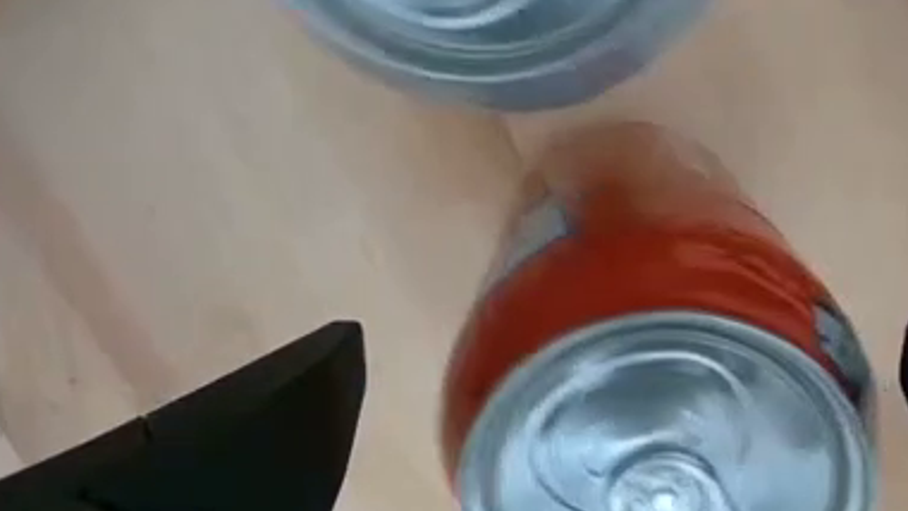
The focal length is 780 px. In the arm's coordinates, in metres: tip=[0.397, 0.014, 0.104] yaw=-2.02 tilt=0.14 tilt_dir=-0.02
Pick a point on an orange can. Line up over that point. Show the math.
Orange can: pixel (665, 423)
Going straight down, the gripper lands at: (647, 347)
Offset right in the picture ≈ 0.002 m
Offset up in the picture ≈ -0.004 m
Picture right, in the arm's axes = (cos(yaw), sin(yaw)) = (cos(-2.02), sin(-2.02)) = (-0.434, -0.901)
Picture up, in the arm's axes = (-sin(yaw), cos(yaw)) = (0.901, -0.434)
Move = offset right × picture right + offset up × picture up = 0.002 × (-0.434, -0.901) + (-0.004) × (0.901, -0.434) = (-0.004, 0.000) m
Target = tip + move = (0.397, 0.014) + (-0.004, 0.000) = (0.393, 0.014) m
Distance to move = √((-0.004)² + 0.000²) = 0.004 m
Lined up before moving (within 0.02 m)? 0.004 < 0.02, so yes
